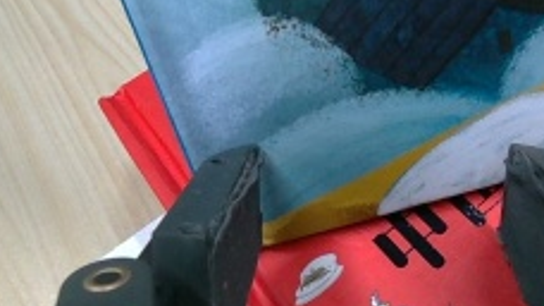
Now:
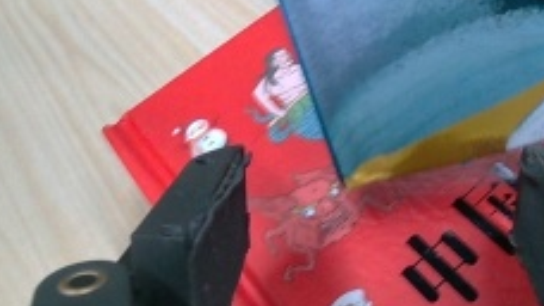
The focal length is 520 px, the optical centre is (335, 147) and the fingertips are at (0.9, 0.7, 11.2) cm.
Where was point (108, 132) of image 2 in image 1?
[104, 104]
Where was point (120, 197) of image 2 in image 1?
[114, 169]
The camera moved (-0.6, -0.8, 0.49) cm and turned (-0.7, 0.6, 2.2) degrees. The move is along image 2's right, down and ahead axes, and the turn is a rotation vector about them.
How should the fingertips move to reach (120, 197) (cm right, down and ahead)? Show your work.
Match in image 1: (114, 169)
Lens distortion: small
Corrected for the turn = (114, 169) rotated by (0.7, -0.6, -2.2) degrees = (109, 171)
Disparity in y = 171 − 197 = -26 px
Pixels from centre = 171 − 147 = 24 px
Depth = (focal length × move down − pixels from centre × move ahead) ÷ disparity = (520 × (-0.8) − 24 × 0.49) ÷ (-26) = (-416 − 11.76) ÷ (-26) = -427.76 ÷ (-26) = 16.5 cm
Right of the camera = (x − centre x) × depth ÷ focal length = (120 − 335) × 16.5 ÷ 520 = -6.8 cm
Down from the camera = (y − centre y) × depth ÷ focal length = (197 − 147) × 16.5 ÷ 520 = 1.6 cm
From the fingertips = (right, down, depth) − fingertips = (-6.8, 1.6, 16.5) − (0.9, 0.7, 11.2) = (-7.7, 0.9, 5.3) cm
Would closing now pinch that exact spot? no
